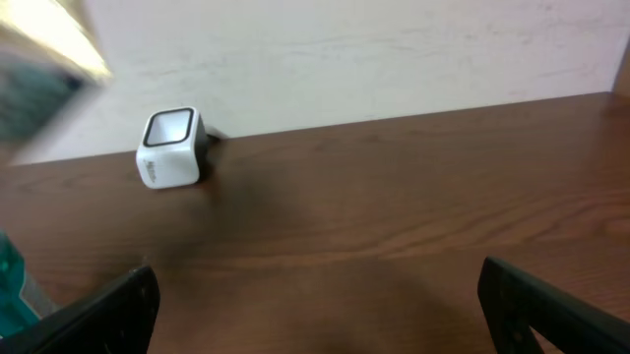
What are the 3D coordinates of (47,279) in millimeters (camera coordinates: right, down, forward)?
(-296, 117, 355)

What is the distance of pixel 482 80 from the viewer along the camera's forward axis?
0.58 metres

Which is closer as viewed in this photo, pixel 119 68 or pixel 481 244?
pixel 481 244

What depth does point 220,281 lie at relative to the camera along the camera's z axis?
32.1cm

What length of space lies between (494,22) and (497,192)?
321 mm

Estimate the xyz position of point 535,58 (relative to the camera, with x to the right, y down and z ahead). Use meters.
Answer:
(0.397, -0.208, 0.561)

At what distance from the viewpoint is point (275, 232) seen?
37.5cm

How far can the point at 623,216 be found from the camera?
1.064 feet

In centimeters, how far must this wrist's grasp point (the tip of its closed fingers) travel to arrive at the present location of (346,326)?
19.2

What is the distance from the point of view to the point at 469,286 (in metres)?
0.28

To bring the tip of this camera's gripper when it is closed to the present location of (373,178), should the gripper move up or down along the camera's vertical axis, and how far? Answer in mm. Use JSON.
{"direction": "up", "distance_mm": 31}

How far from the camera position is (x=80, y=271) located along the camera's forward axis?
0.36 meters

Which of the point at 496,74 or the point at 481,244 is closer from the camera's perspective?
the point at 481,244

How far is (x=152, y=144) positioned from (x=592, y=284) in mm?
540

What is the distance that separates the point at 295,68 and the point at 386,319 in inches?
17.12

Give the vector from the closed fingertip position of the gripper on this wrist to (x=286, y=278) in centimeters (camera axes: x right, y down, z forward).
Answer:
(-2.4, 6.7, 21.8)

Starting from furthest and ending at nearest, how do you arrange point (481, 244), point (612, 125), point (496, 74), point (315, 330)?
1. point (496, 74)
2. point (612, 125)
3. point (481, 244)
4. point (315, 330)

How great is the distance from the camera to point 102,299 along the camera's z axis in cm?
7.4

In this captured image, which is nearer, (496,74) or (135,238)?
(135,238)

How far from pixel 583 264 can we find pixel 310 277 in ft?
0.81

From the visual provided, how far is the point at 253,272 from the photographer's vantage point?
325 millimetres

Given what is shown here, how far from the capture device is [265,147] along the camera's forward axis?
1.888 ft

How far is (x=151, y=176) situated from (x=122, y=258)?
0.14 m

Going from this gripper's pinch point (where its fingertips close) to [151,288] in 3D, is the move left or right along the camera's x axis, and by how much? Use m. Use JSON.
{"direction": "left", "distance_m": 0.048}

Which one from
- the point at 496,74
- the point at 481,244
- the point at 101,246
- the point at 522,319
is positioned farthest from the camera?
the point at 496,74

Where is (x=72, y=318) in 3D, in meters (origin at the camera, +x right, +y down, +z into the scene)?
(-0.050, 0.030, 0.066)

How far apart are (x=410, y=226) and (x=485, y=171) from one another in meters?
0.15
